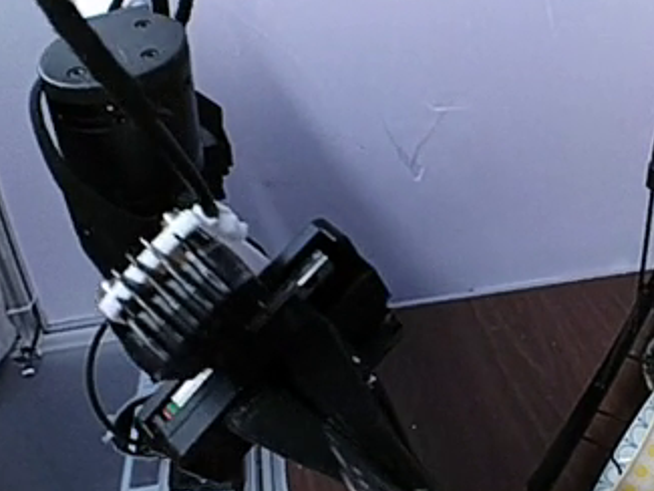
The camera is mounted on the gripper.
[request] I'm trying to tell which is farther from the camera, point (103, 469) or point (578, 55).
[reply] point (578, 55)
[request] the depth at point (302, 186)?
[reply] approx. 79.1 cm
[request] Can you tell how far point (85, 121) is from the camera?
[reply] approx. 22.6 cm
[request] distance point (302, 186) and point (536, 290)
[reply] approx. 30.1 cm
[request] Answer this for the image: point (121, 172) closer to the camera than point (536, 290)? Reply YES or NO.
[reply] YES
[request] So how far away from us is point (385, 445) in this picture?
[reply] approx. 21.1 cm
